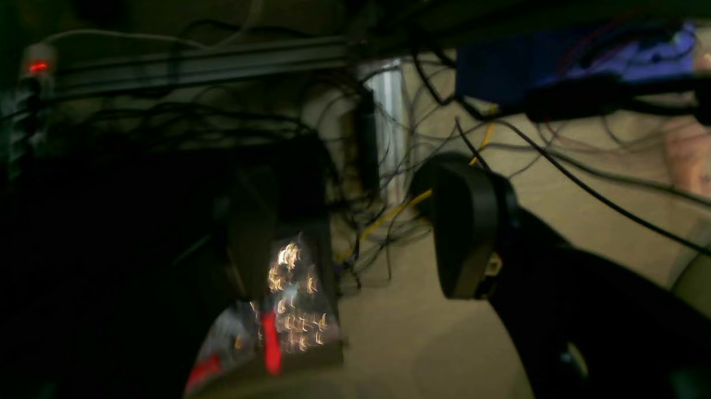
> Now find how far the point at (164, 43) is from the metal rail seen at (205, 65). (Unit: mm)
61 mm
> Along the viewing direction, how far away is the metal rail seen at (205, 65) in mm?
453 mm
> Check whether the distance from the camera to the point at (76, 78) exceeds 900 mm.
No
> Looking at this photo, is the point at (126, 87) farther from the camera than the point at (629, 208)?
No
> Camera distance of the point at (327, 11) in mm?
443 mm
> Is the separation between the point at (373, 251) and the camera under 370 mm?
No
